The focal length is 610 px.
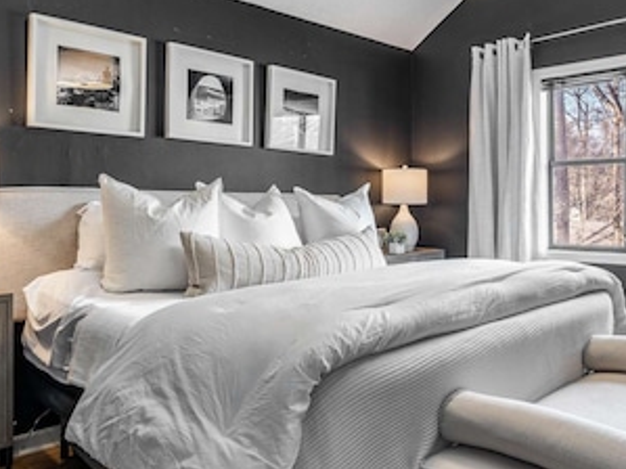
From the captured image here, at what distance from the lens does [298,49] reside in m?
4.04

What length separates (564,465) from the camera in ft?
4.30

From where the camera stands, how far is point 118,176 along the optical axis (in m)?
3.40

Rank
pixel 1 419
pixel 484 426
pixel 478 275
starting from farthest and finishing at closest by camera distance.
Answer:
1. pixel 1 419
2. pixel 478 275
3. pixel 484 426

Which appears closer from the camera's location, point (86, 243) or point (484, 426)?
point (484, 426)

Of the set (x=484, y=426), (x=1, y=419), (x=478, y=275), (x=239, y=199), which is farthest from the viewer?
(x=239, y=199)

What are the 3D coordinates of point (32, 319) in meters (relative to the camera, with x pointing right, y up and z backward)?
(-1.10, -0.34, -2.83)

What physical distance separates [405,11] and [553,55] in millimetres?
1114

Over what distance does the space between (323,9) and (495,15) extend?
47.0 inches

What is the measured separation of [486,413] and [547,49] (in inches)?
118

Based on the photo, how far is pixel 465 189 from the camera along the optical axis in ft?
14.1

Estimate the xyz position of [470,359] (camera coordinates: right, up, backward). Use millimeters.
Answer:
(461, -362, -1754)

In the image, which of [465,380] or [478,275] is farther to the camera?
[478,275]

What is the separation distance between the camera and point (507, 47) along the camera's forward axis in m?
3.88

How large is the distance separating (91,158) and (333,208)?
122 cm

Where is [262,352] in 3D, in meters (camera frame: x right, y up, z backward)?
(-0.11, -0.30, -1.65)

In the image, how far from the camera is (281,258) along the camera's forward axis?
8.83ft

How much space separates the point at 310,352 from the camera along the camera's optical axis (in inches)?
60.1

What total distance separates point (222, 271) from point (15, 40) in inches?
59.4

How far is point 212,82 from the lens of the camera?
3652mm

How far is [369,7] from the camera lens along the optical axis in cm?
410

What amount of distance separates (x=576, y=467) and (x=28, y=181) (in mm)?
2722

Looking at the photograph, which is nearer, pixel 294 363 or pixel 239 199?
pixel 294 363
